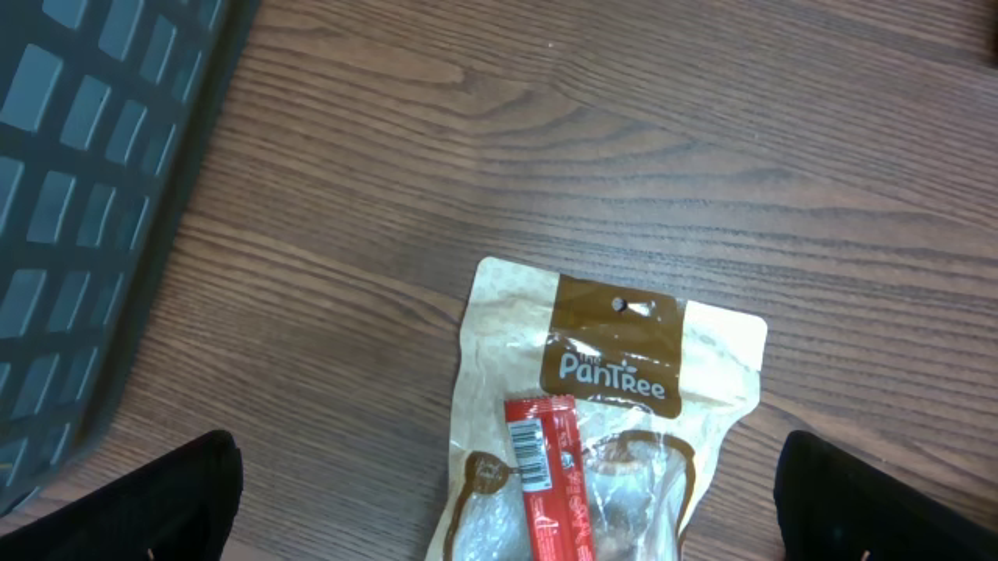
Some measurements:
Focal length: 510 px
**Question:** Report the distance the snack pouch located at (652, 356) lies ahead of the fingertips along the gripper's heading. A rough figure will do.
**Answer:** 14 cm along the approach axis.

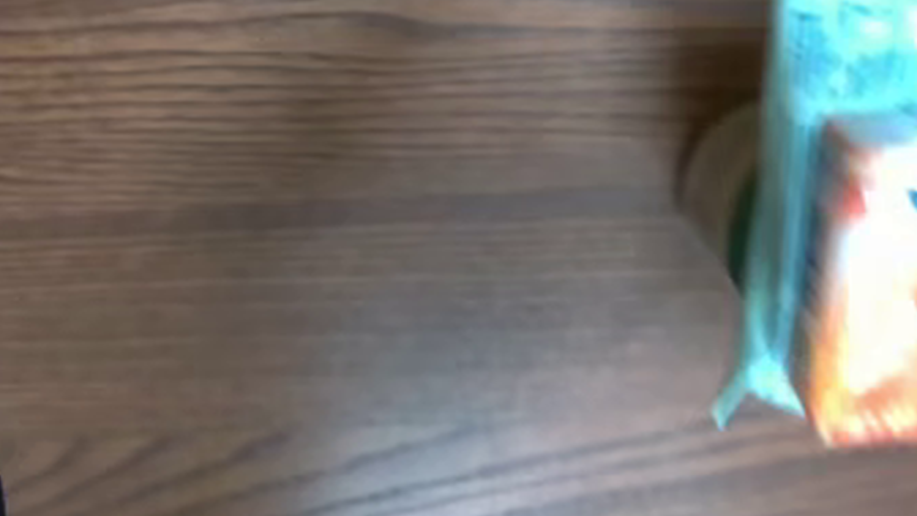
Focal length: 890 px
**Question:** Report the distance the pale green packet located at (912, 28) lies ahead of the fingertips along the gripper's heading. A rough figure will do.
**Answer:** 13 cm along the approach axis.

